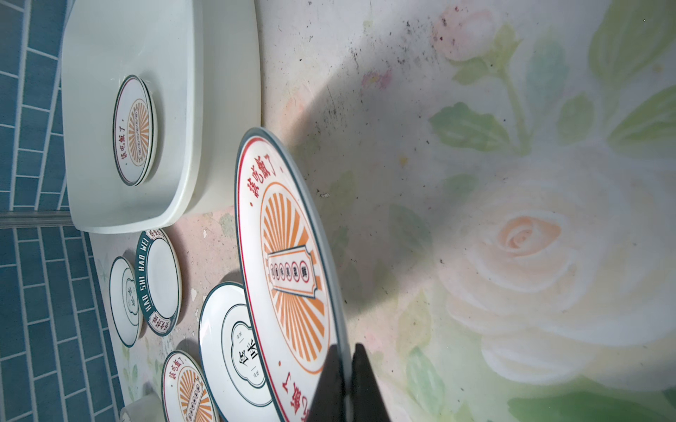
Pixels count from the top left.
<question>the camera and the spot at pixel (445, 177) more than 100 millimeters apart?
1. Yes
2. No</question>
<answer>1. Yes</answer>
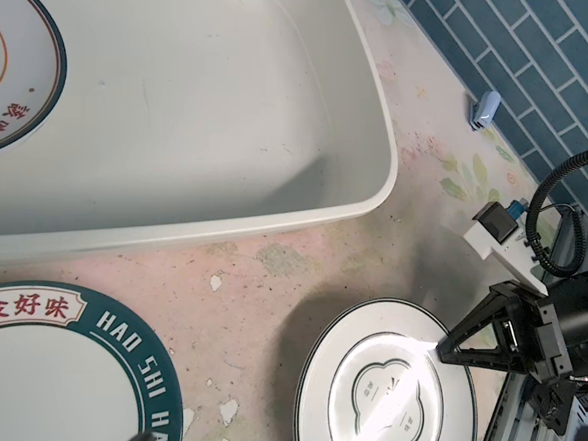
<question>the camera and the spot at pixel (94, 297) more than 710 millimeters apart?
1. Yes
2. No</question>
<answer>2. No</answer>
